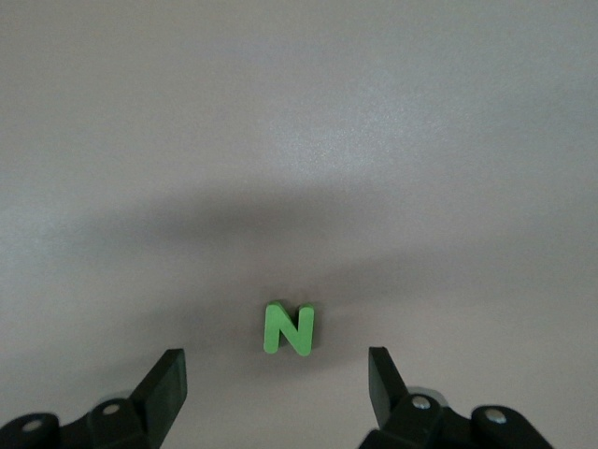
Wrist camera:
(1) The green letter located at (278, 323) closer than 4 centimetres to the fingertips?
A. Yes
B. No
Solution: B
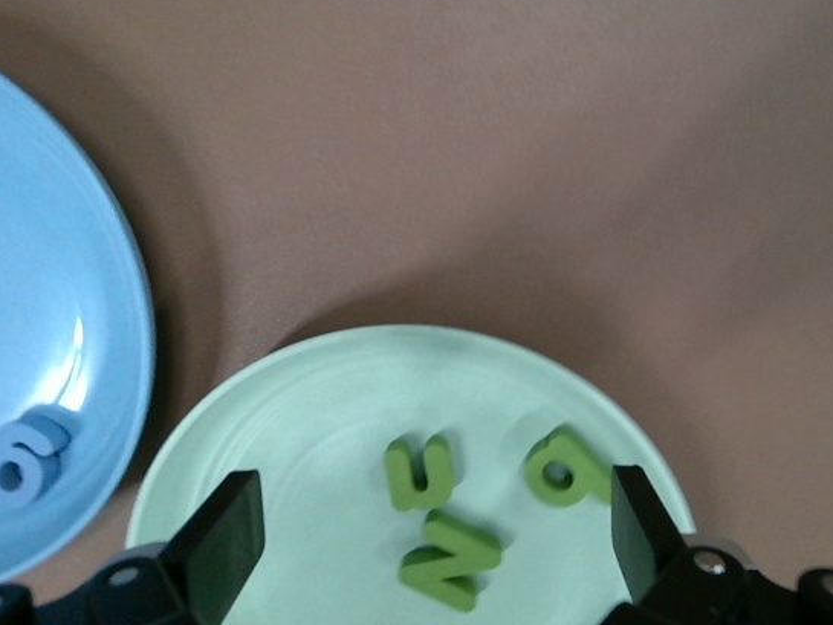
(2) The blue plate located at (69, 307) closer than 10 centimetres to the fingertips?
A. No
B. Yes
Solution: A
